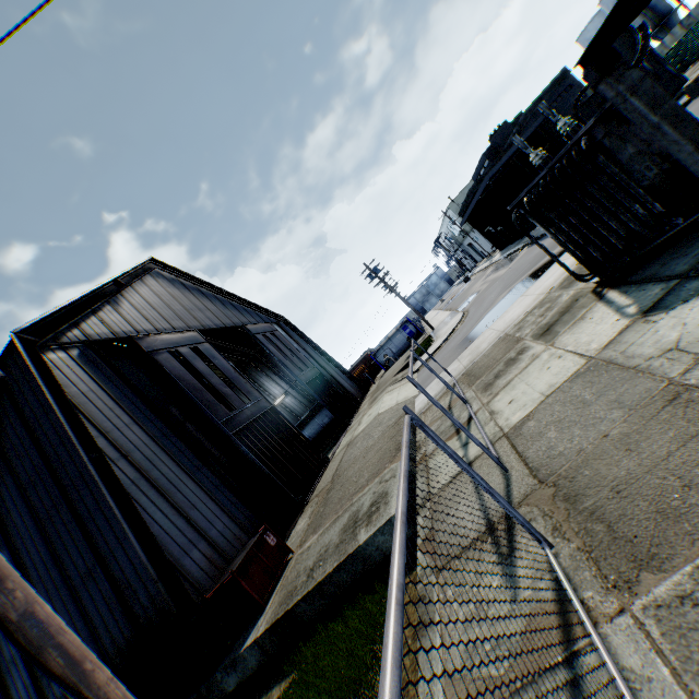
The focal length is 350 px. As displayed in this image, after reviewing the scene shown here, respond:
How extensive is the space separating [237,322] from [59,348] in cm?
1335

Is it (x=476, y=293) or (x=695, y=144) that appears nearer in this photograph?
(x=695, y=144)

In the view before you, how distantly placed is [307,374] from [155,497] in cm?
1671

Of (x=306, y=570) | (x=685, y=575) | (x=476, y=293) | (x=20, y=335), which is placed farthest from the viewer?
(x=476, y=293)

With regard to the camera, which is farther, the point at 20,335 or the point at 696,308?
the point at 20,335

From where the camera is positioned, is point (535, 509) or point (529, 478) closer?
point (535, 509)

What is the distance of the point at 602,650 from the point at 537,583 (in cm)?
112

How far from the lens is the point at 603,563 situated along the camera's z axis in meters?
3.25

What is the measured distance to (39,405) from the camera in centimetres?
1041

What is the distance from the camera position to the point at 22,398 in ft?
35.1

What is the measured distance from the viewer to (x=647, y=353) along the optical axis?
5094mm

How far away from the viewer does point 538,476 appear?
4.93m

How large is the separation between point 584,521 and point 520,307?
1095 centimetres

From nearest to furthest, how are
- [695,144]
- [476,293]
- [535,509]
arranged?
1. [535,509]
2. [695,144]
3. [476,293]

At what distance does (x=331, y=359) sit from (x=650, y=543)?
104ft

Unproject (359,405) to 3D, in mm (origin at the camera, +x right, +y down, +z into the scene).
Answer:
(892, 4833, 30031)

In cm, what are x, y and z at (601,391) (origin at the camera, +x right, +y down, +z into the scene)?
(380, 63, 528)

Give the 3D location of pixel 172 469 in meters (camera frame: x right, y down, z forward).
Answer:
(-5.94, 4.00, 11.70)

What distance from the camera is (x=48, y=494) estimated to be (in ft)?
33.1

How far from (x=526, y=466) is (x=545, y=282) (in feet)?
33.2

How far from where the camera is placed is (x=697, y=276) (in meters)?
5.55

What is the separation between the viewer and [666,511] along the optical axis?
3148mm

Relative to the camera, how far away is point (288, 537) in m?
12.5
